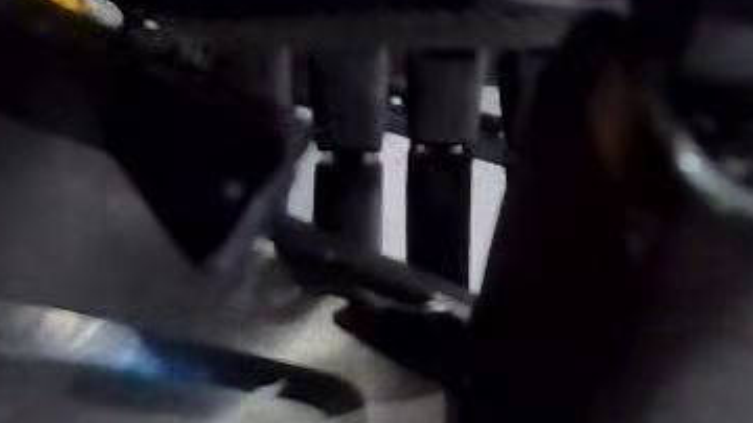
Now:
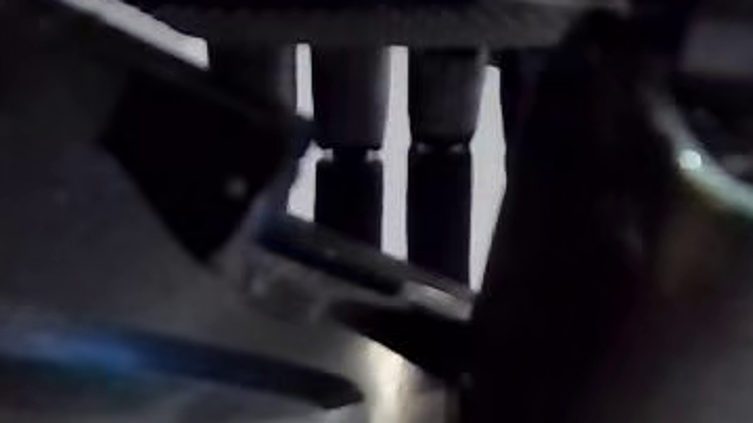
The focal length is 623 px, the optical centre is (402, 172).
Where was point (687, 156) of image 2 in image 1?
on the gripper
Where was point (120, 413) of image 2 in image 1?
on the gripper
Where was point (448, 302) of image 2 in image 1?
on the gripper
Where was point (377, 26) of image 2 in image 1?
on the gripper
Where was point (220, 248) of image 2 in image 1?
on the gripper
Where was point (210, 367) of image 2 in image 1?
on the gripper
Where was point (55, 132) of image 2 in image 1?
on the gripper
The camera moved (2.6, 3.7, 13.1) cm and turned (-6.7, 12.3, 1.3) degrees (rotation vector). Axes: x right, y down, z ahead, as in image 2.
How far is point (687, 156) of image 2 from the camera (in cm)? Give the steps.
Same point in image 1: it moves with the camera, so can't triangulate
Depth by eye ~ 4.2 cm
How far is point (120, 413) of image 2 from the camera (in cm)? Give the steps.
Same point in image 1: it moves with the camera, so can't triangulate
Depth by eye ~ 6.2 cm
